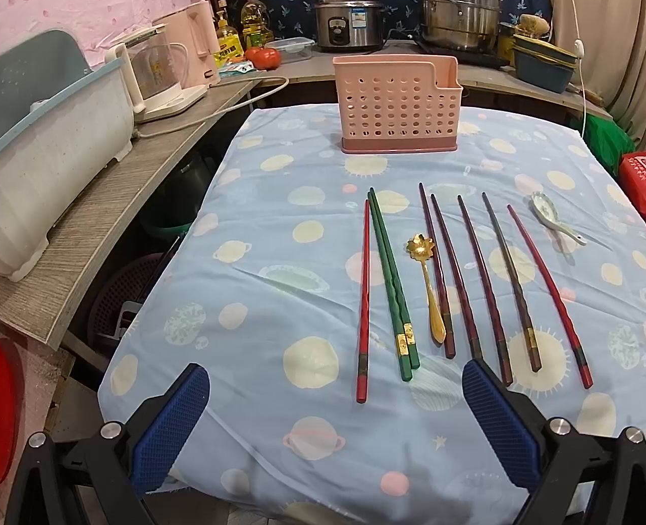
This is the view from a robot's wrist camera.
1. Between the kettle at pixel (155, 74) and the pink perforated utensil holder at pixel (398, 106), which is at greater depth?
the kettle
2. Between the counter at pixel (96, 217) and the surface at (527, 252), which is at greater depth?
the counter at pixel (96, 217)
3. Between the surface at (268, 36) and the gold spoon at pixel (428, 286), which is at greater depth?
the surface at (268, 36)
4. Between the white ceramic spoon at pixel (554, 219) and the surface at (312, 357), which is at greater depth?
the white ceramic spoon at pixel (554, 219)
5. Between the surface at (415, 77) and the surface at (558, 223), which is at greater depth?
the surface at (415, 77)
